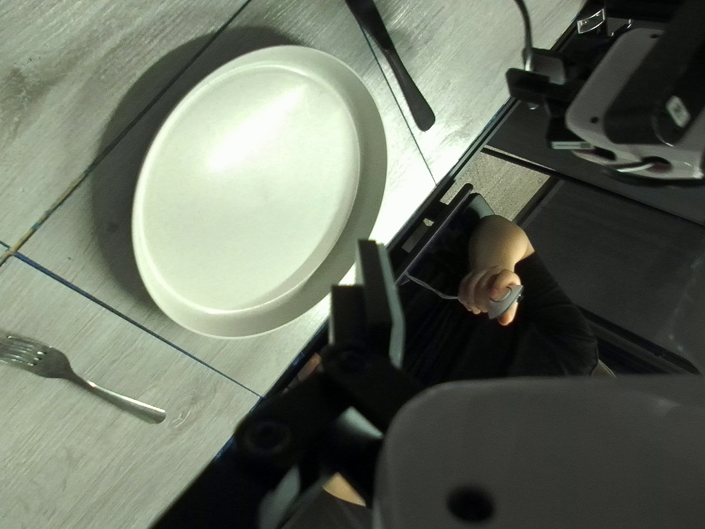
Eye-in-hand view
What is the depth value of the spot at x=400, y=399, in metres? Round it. 0.09 m
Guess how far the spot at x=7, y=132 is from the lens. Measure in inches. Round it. 12 in
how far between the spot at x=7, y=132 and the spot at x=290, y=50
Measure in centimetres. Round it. 20 cm
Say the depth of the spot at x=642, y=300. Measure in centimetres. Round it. 216 cm
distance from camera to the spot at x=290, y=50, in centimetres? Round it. 39 cm
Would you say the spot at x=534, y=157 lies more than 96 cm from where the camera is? yep
